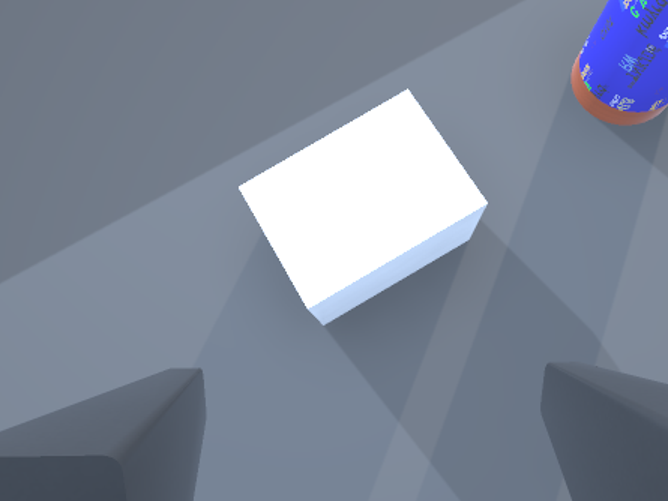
Considering the bottle at (x=667, y=32) and the block at (x=365, y=207), the one nearest the gripper tips turns out to be the block.
The fingertips would come level with point (x=358, y=312) after a forward move of 175 mm.
